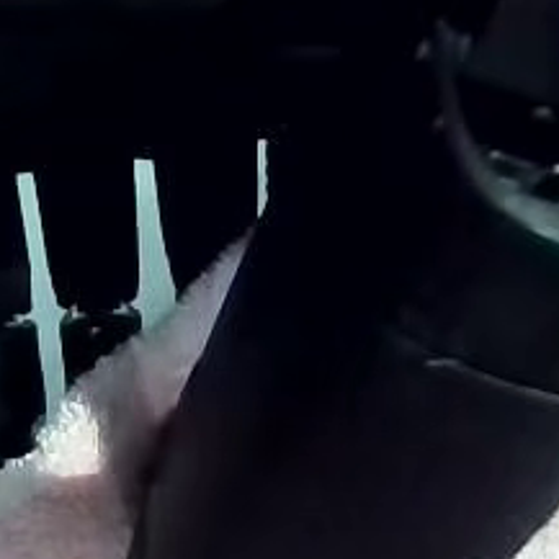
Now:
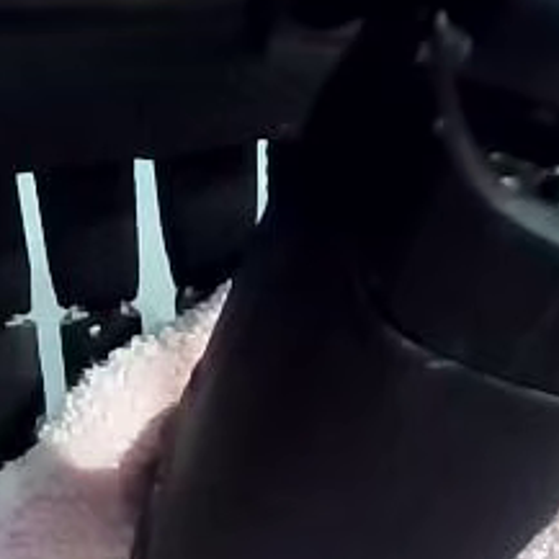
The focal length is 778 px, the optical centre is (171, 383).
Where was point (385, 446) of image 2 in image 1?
on the gripper
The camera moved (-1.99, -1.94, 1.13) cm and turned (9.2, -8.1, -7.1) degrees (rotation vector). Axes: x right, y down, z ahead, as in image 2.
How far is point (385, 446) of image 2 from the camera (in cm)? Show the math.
Match in image 1: it moves with the camera, so can't triangulate
Depth by eye ≈ 5.8 cm
